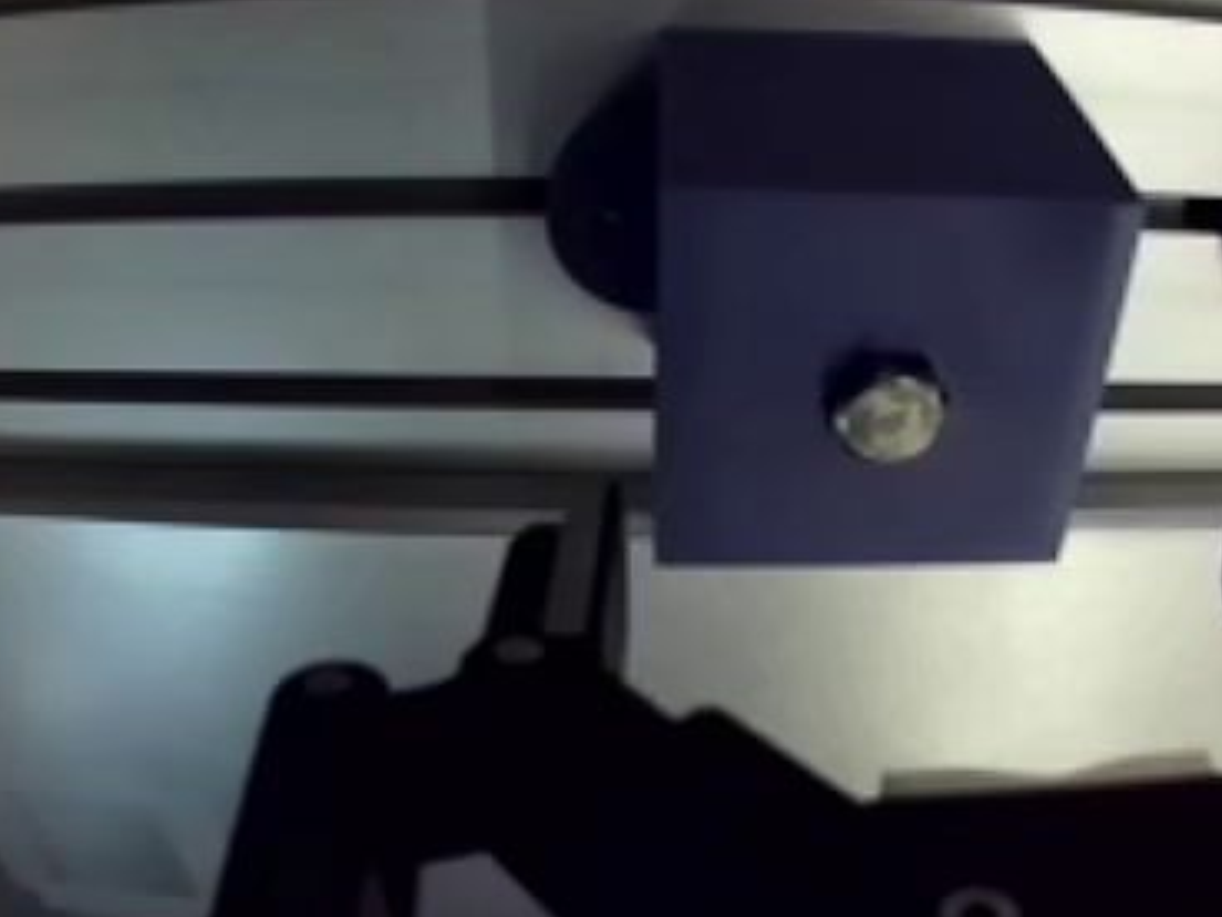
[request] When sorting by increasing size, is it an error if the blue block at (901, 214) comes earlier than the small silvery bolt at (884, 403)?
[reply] yes
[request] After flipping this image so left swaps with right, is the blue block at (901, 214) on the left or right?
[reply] left
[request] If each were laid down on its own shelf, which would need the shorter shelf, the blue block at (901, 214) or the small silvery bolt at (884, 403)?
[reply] the small silvery bolt
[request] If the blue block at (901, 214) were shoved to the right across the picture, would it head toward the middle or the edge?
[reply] the edge
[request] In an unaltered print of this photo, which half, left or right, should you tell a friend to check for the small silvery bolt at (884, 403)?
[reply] right
